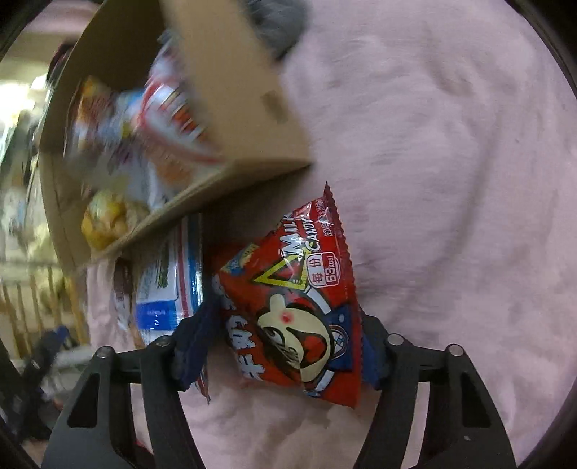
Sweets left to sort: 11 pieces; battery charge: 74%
Operator: Hey, which is nearer the camera, the surface at (x=379, y=307) or the surface at (x=244, y=383)? Answer in a sentence.
Robot: The surface at (x=379, y=307) is closer to the camera.
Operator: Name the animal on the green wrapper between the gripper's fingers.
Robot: The wrapper is red, with a cartoon cow.
Operator: what is distance of the surface at (x=207, y=332) to the camera
Round it. Tell me briefly.
Robot: 0.09 metres.
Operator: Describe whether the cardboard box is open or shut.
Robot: The cardboard box is open, with wrapped items visible inside.
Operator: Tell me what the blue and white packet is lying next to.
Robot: It is lying next to the open cardboard box, on the pale cloth.
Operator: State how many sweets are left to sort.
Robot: There are 11 pieces left to sort.
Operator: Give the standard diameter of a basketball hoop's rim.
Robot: 18 inches (about 46 cm)
Operator: Could you estimate how far the red milk candy bag @ (x=299, y=307) is from the camera? Round it. Answer in a sentence.
Robot: I'd estimate 0.08 metres.
